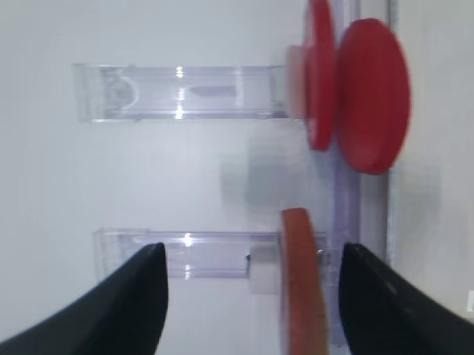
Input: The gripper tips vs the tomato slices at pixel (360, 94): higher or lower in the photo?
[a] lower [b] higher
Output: a
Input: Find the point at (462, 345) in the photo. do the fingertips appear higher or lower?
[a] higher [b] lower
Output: a
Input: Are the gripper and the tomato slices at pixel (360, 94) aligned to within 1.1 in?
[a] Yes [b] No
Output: b
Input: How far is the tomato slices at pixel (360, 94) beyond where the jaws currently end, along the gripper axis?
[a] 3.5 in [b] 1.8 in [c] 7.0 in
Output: a
